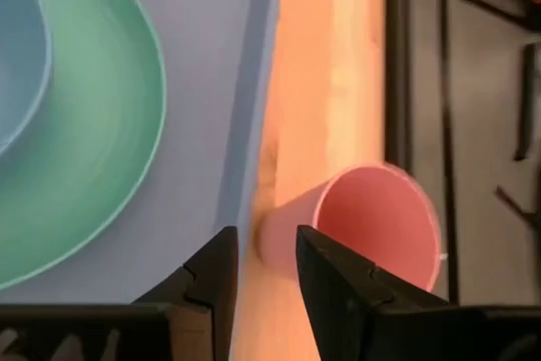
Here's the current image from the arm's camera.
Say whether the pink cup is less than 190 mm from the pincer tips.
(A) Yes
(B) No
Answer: (A)
